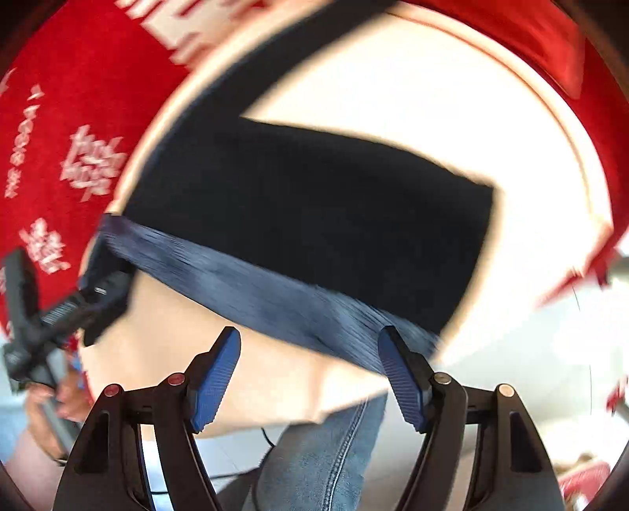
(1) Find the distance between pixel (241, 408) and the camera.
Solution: Around 8.0 inches
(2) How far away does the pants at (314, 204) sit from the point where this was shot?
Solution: Around 6.3 inches
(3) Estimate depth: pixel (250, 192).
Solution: Around 7.3 inches
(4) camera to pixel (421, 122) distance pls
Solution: Around 4.9 inches
